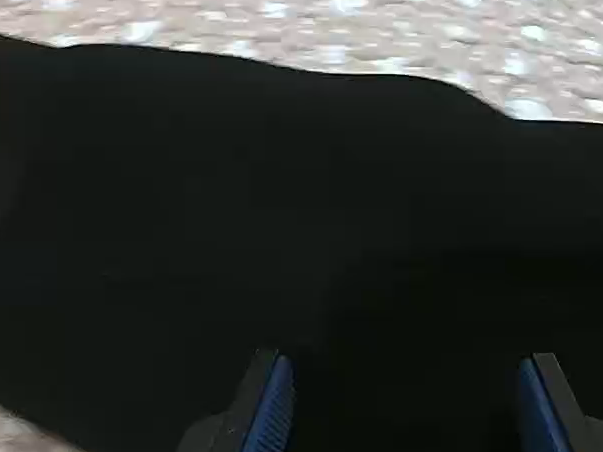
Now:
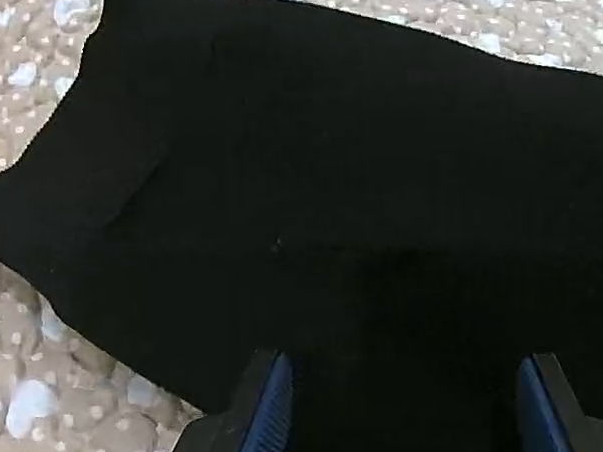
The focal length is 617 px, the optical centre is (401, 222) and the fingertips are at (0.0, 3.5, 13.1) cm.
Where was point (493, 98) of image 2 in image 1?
[320, 113]
